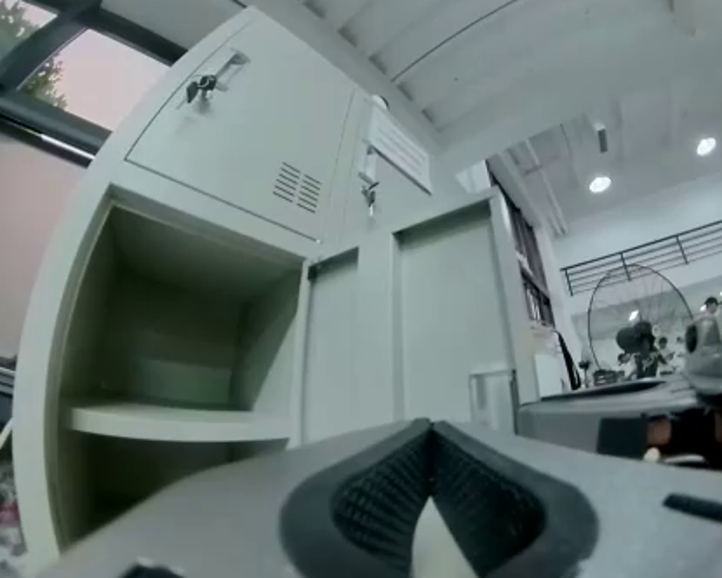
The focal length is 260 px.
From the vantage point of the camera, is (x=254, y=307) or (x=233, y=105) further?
(x=254, y=307)

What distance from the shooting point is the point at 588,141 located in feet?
10.235

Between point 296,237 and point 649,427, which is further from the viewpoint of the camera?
point 296,237

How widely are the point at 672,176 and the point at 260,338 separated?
6634 mm

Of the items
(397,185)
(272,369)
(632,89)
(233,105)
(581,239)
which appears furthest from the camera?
(581,239)

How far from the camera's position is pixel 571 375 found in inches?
72.64

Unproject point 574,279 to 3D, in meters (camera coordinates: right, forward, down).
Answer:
(4.820, 4.685, -0.246)

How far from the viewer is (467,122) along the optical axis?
4.768 feet

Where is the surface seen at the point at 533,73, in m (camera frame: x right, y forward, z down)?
(0.934, 1.087, -1.332)

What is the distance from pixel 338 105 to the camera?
476 mm

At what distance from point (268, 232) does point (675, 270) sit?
576.5 cm

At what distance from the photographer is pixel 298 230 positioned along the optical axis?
1.173 feet

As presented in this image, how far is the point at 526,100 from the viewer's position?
3.682ft

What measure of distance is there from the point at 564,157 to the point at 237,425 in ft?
18.612

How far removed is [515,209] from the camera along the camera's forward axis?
469.5 centimetres

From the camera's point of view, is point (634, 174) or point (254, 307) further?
point (634, 174)

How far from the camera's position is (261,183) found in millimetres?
337

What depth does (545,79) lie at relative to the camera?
1037 mm

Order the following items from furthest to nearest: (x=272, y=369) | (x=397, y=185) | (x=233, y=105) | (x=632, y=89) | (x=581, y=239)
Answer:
(x=581, y=239) > (x=632, y=89) > (x=397, y=185) > (x=272, y=369) > (x=233, y=105)

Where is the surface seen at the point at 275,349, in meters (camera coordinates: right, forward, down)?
(-0.138, 0.426, 0.094)

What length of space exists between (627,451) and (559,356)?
2.577 metres

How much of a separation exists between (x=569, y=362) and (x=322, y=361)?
8.531ft

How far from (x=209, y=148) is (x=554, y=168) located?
18.473 ft
